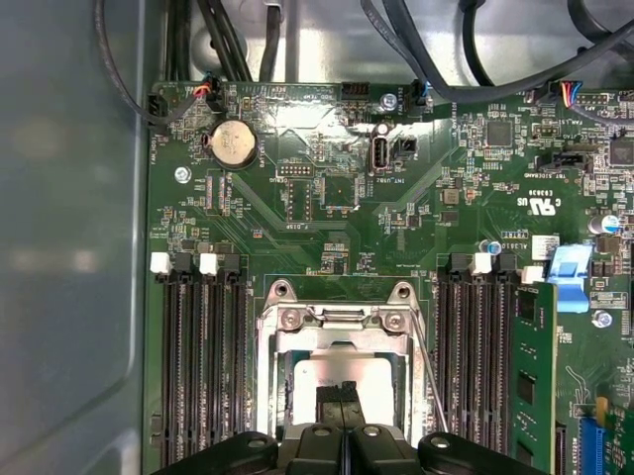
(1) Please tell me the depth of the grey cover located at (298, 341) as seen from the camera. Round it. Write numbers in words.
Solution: seventeen centimetres
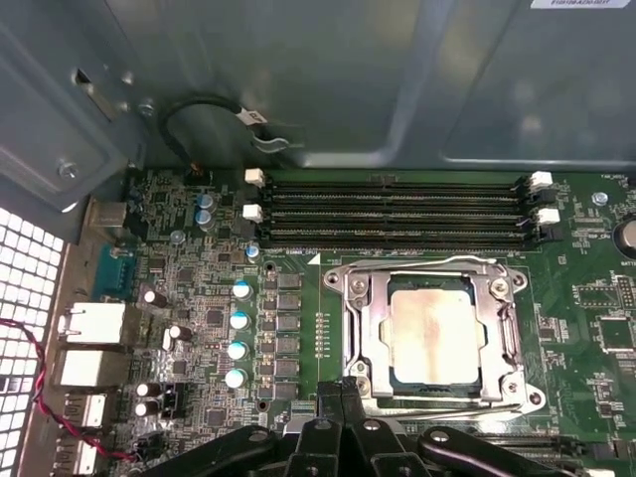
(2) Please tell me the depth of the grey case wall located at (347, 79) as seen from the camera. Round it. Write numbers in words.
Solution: sixteen centimetres
